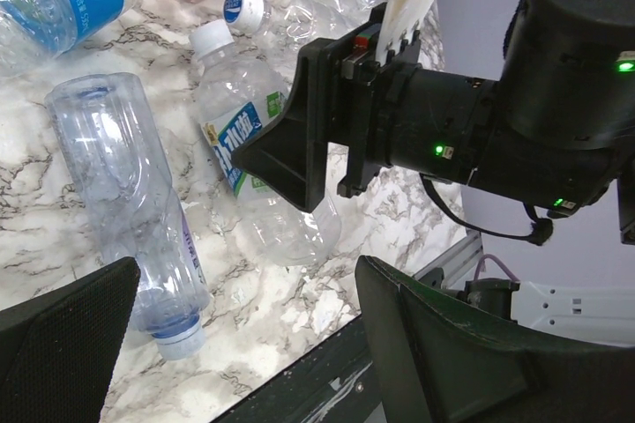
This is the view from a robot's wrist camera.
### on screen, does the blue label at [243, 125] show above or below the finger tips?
Above

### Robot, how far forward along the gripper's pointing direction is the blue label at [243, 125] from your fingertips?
14.3 centimeters

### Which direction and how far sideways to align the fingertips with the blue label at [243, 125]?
Left 0.6 centimeters

